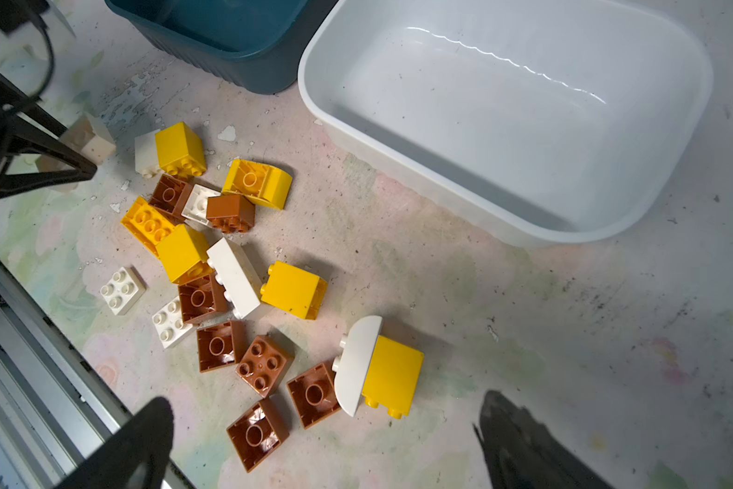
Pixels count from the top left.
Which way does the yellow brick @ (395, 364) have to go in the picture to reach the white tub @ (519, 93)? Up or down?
Up
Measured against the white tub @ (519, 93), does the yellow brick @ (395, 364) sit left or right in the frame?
Left
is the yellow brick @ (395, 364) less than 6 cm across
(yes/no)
Yes
